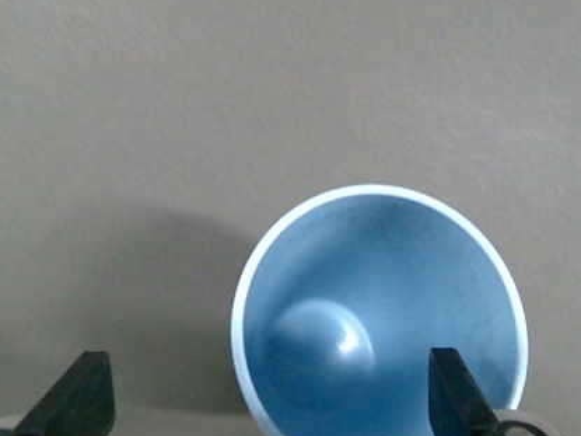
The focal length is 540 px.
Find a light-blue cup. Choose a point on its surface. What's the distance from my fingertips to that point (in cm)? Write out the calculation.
Where the fingertips would meet: pixel (272, 385), depth ~ 16.4 cm
Light-blue cup: pixel (373, 275), depth ~ 19.9 cm
Forward = object depth - fingertip depth = 19.9 - 16.4 = 3.5 cm
Right of the fingertips ~ 3.5 cm
Down from the fingertips ~ -2.7 cm
Total distance = sqrt(forward**2 + right**2 + down**2) = sqrt(3.5**2 + 3.5**2 + (-2.7)**2) = 5.6 cm
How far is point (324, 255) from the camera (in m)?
0.193
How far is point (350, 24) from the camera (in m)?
0.249
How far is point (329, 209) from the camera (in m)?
0.160
